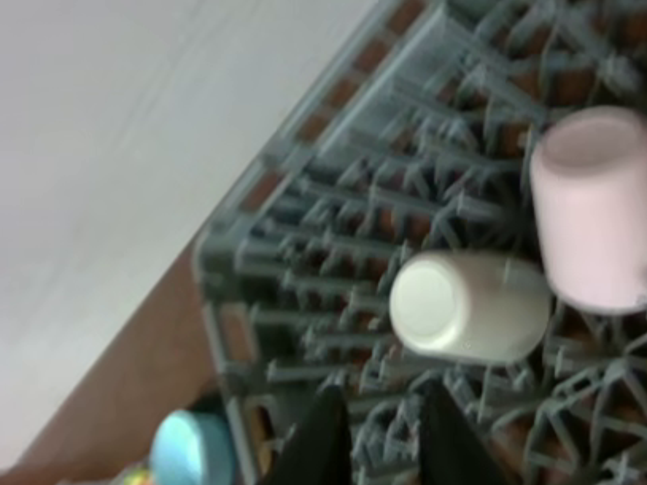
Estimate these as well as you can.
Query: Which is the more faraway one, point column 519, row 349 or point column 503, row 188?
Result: point column 503, row 188
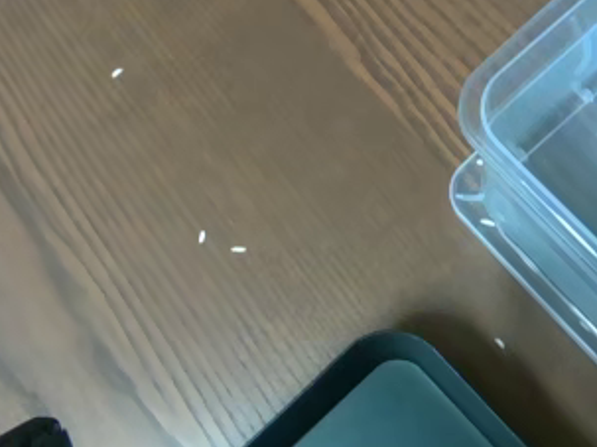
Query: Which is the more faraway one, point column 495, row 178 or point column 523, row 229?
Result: point column 523, row 229
